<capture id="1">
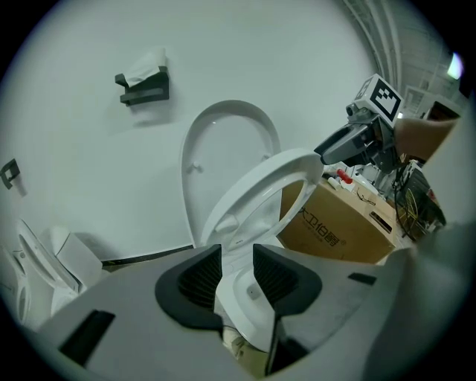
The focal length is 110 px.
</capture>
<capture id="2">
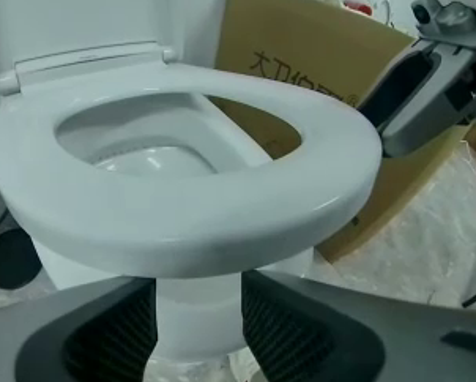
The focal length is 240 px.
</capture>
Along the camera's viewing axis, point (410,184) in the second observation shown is 53.5 centimeters out.
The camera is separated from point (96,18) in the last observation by 34.3 centimeters.
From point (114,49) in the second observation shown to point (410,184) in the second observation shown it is 74.0 centimeters.
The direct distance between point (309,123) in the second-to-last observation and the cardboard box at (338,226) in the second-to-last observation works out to 69.2 centimeters.
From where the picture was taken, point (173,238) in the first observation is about 71.0 centimeters away.
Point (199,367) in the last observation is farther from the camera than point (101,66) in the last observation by 15.1 centimeters.
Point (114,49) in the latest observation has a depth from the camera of 39.2 centimeters.
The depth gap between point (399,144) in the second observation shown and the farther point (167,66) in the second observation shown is 29.0 centimeters.
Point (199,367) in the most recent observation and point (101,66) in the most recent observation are 72.1 centimeters apart.
